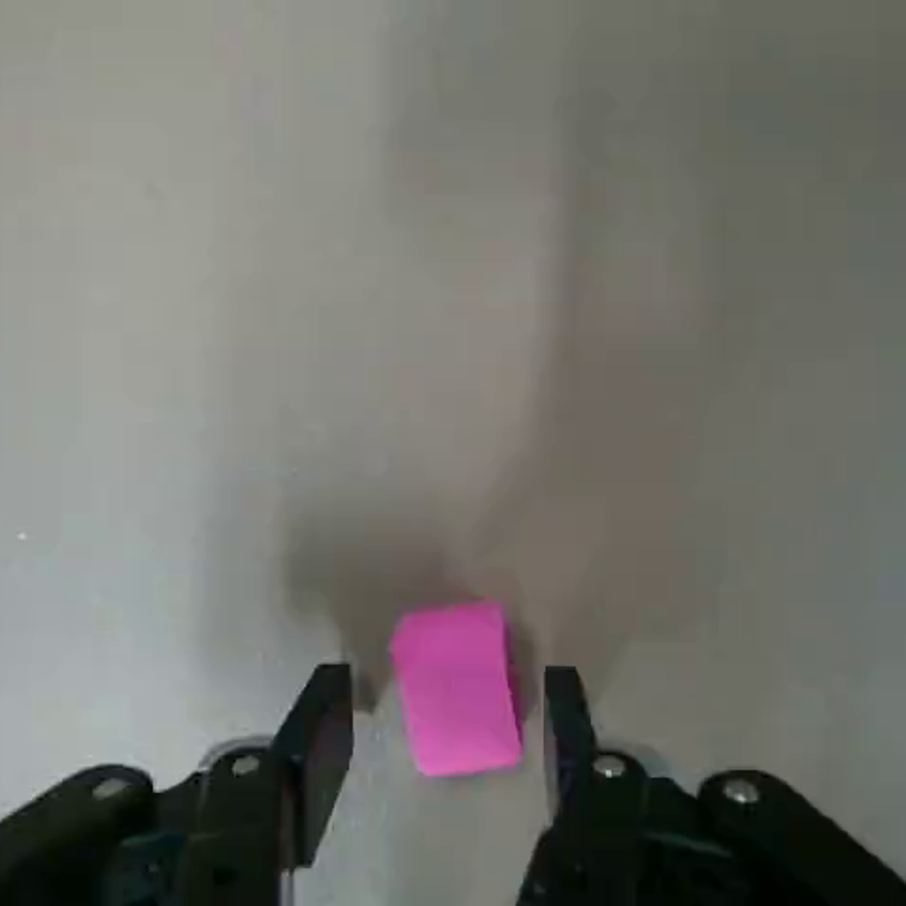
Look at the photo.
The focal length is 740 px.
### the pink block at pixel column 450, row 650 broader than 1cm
Yes

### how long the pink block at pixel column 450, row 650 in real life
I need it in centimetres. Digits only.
3.5

